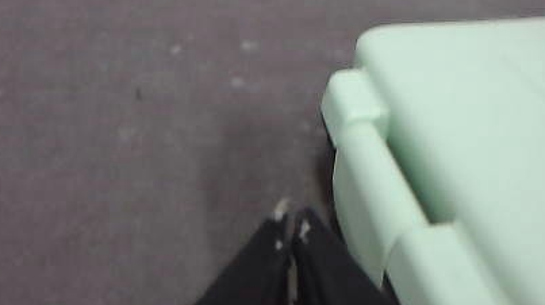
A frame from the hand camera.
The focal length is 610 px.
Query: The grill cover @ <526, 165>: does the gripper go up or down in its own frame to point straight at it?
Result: down
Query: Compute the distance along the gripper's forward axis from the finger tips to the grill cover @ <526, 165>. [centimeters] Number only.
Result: 9.5
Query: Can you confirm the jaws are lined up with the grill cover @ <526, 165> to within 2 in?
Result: no
